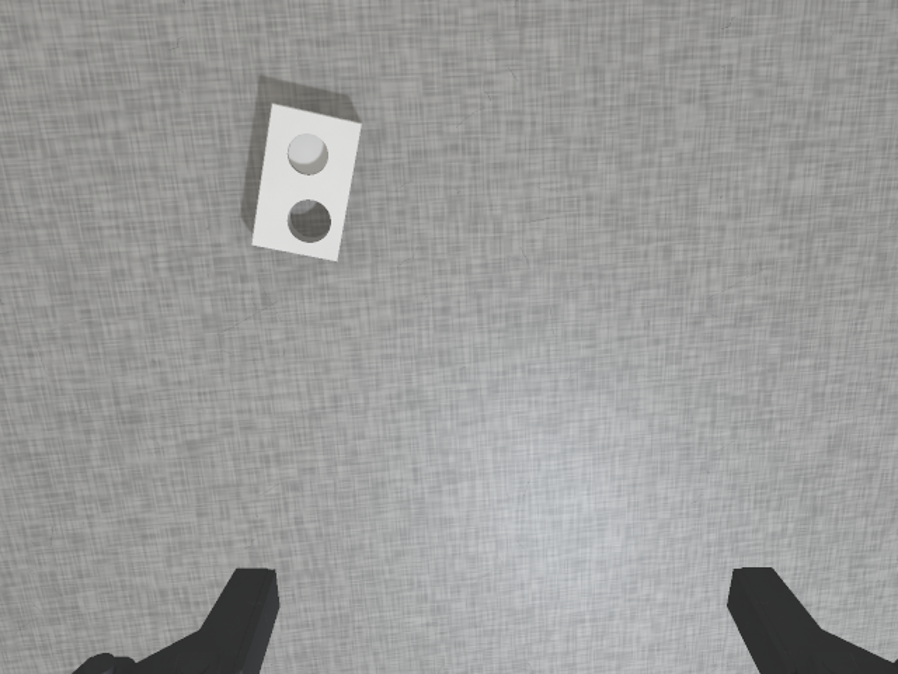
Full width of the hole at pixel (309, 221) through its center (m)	0.024
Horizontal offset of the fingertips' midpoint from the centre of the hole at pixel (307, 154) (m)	0.087
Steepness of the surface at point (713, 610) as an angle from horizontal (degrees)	0
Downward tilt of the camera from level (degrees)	72
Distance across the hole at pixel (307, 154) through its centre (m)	0.022
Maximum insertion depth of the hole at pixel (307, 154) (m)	0.007
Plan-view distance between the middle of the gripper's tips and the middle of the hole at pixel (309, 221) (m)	0.065
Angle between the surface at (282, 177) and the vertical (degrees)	90
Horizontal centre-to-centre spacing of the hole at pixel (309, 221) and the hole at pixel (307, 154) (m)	0.036
